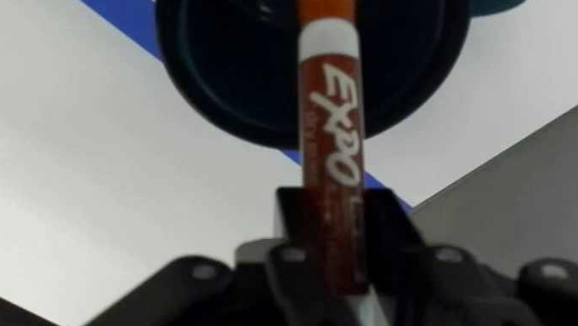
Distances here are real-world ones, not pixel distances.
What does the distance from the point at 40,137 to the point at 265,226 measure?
147 mm

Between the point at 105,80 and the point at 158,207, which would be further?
the point at 158,207

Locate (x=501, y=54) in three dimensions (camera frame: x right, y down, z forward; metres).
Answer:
(0.103, -0.054, 0.320)

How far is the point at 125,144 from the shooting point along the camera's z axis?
1.129 ft

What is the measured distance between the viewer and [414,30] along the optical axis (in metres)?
0.219

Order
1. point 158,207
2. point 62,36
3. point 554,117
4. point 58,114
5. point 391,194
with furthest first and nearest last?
point 158,207
point 554,117
point 58,114
point 62,36
point 391,194

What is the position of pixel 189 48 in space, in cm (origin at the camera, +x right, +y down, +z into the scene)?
(-3.4, -3.9, 21.2)

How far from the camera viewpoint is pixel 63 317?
1.469ft

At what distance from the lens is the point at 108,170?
35.7cm

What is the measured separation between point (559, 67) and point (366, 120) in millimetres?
147

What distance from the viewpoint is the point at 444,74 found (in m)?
0.218

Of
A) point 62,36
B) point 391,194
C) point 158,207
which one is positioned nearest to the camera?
point 391,194

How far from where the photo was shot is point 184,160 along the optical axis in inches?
13.93

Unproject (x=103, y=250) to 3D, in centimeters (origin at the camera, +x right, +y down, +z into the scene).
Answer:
(-12.3, 5.8, 40.3)

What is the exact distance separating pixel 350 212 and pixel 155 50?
18.0 centimetres

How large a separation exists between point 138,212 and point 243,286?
0.886 feet

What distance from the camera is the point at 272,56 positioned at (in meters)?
0.259

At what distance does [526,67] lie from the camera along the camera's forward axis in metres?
0.327

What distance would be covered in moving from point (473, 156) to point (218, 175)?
145 millimetres

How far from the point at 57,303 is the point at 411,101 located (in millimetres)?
323

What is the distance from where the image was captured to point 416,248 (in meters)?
0.135

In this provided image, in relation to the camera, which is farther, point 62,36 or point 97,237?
point 97,237
